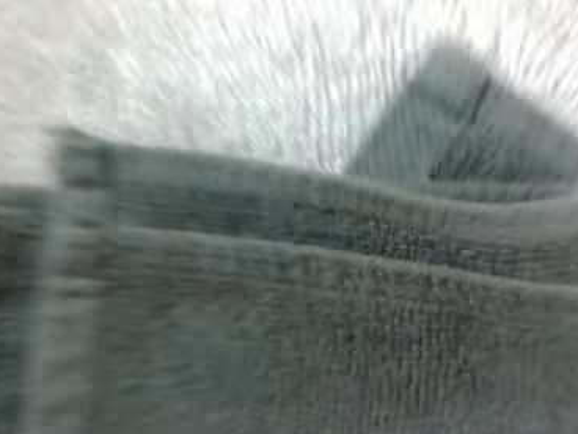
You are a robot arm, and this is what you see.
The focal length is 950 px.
Estimate depth: point (208, 346).
[a] 631 millimetres
[b] 180 millimetres
[c] 337 millimetres
Answer: b
From where this photo was taken, how far away is point (332, 41)?
[a] 84 millimetres
[b] 180 millimetres
Answer: b
Where along the depth axis is point (41, 139), counting from the camera?
[a] 95 millimetres
[b] 134 millimetres
[c] 187 millimetres
Answer: c
Next, the distance between point (208, 346) and point (332, 41).
[a] 36 millimetres
[b] 61 millimetres
Answer: b
What distance separates point (355, 351) from the camera?
[a] 177 millimetres
[b] 319 millimetres
Answer: a
